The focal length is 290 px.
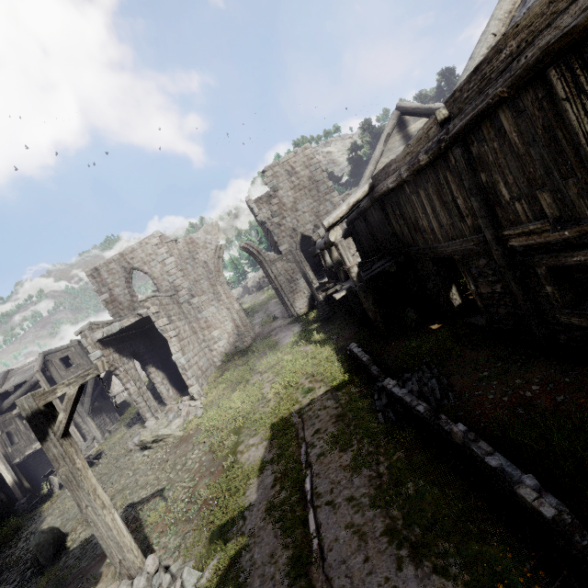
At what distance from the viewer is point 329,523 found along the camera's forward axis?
210 inches

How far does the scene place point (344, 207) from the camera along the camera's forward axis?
10828 millimetres

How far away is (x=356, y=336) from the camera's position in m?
13.1

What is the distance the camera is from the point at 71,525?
36.7ft

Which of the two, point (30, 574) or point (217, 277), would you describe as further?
point (217, 277)

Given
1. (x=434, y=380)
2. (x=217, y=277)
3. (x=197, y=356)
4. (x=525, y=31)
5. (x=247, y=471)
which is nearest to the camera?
(x=525, y=31)

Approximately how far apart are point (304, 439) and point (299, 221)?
56.9ft

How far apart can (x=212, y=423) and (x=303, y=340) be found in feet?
20.2

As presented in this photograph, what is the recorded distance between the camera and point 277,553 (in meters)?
5.31

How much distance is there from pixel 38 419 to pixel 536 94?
9346 mm

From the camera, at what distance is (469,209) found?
267 inches

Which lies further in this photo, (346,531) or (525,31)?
(346,531)

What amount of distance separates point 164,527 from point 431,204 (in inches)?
448

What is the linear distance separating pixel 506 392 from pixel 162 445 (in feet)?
44.7

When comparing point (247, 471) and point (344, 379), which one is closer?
point (247, 471)

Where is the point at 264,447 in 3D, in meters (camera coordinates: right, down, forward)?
(-0.88, 4.54, 8.66)

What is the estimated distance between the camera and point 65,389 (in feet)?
16.1

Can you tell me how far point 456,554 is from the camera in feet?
12.9

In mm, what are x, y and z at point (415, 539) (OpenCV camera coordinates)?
(1781, 3595, 4301)

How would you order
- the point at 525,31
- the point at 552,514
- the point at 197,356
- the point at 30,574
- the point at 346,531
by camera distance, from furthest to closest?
the point at 197,356
the point at 30,574
the point at 346,531
the point at 525,31
the point at 552,514

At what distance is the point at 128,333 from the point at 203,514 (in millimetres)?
14815

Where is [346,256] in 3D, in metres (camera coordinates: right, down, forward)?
(1.97, -1.39, 10.98)

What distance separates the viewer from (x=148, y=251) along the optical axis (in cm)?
2133
